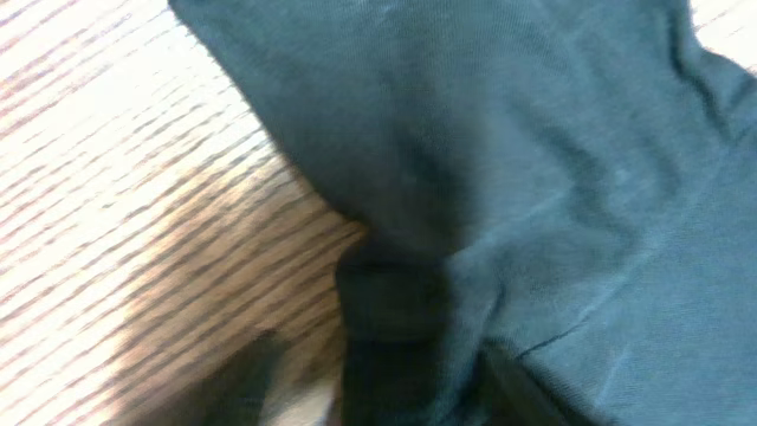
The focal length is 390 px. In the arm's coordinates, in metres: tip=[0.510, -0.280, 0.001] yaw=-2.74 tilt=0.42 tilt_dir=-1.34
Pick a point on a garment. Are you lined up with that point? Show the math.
Garment: at (524, 130)
Going straight down, the gripper lands at: (375, 347)
Gap right in the picture ≈ 0.036 m
Gap up in the picture ≈ 0.055 m
Picture right, in the arm's axes = (cos(yaw), sin(yaw)) = (cos(-2.74), sin(-2.74)) = (-0.920, -0.391)
Picture up, in the arm's axes = (-sin(yaw), cos(yaw)) = (0.391, -0.920)
Move = gap right × picture right + gap up × picture up = 0.036 × (-0.920, -0.391) + 0.055 × (0.391, -0.920) = (-0.012, -0.065) m
Goal = tip + move = (0.510, -0.280) + (-0.012, -0.065) = (0.498, -0.345) m
Length of the move = √((-0.012)² + (-0.065)²) = 0.066 m
Lined up (within 0.02 m)? 0.066 ≥ 0.02, so no
